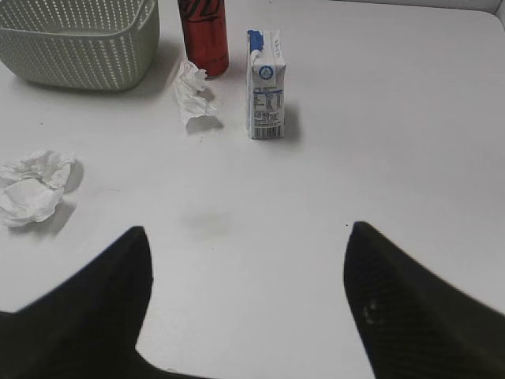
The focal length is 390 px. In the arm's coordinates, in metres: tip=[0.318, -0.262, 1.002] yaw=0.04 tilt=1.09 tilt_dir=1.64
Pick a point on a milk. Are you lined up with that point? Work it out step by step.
Milk: pixel (265, 86)
Where the gripper would land if lowered straight down: below the image
Offset right in the image: about 0.011 m
Offset up in the image: about 0.261 m
Image right, in the arm's axes = (cos(yaw), sin(yaw)) = (cos(0.04), sin(0.04)) = (0.999, 0.040)
Image up, in the arm's axes = (-sin(yaw), cos(yaw)) = (-0.040, 0.999)
Move = offset right * image right + offset up * image up = 0.011 * (0.999, 0.040) + 0.261 * (-0.040, 0.999) = (0.001, 0.261) m
Target = tip + move = (0.318, -0.262) + (0.001, 0.261) = (0.319, -0.001) m
Distance to move = sqrt(0.001^2 + 0.261^2) = 0.261 m
Lined up (within 0.02 m)? 0.261 >= 0.02, so no
